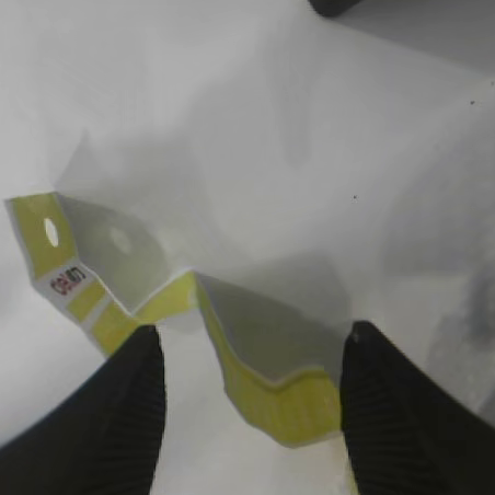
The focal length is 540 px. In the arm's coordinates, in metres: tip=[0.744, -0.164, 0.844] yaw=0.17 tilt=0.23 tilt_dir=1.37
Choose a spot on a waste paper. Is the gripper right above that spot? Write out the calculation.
Waste paper: pixel (177, 313)
Where the gripper would land: (234, 277)
Gap right in the image ≈ -0.018 m
Gap up in the image ≈ -0.010 m
Image right, in the arm's axes = (cos(yaw), sin(yaw)) = (cos(0.17), sin(0.17)) = (0.986, 0.169)
Image up, in the arm's axes = (-sin(yaw), cos(yaw)) = (-0.169, 0.986)
Move = gap right × image right + gap up × image up = -0.018 × (0.986, 0.169) + (-0.010) × (-0.169, 0.986) = (-0.016, -0.013) m
Goal = tip + move = (0.744, -0.164) + (-0.016, -0.013) = (0.728, -0.177) m
Distance to move = √((-0.016)² + (-0.013)²) = 0.021 m
Lined up (within 0.02 m)? 0.021 ≥ 0.02, so no
